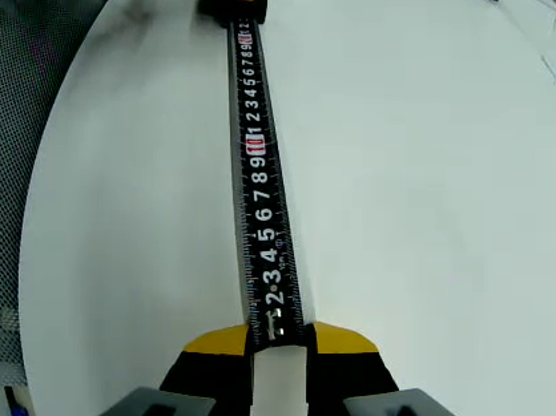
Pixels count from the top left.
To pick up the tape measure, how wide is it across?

2.3 cm.

